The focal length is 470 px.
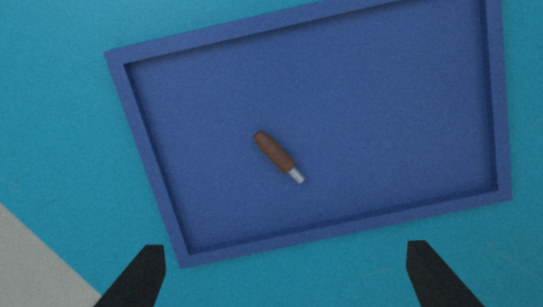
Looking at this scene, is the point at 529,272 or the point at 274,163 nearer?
the point at 274,163

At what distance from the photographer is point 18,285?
1.24m

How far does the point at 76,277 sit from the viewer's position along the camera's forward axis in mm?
1225

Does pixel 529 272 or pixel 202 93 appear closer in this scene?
pixel 202 93

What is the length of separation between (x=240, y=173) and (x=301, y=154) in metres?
0.04

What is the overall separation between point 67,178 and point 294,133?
0.14 metres

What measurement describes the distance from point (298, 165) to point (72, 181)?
133 mm

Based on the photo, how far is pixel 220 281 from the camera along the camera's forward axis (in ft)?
0.98

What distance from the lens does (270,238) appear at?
10.89 inches

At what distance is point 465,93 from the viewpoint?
0.26 m

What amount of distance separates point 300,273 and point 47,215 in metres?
0.16

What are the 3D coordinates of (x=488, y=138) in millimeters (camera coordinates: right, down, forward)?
(125, -9, 264)

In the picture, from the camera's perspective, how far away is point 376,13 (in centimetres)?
24.2

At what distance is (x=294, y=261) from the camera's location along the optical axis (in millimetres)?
294

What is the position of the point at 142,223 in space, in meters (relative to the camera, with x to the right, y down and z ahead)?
(-0.079, 0.043, 0.286)

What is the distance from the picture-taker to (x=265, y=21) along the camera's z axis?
237 millimetres

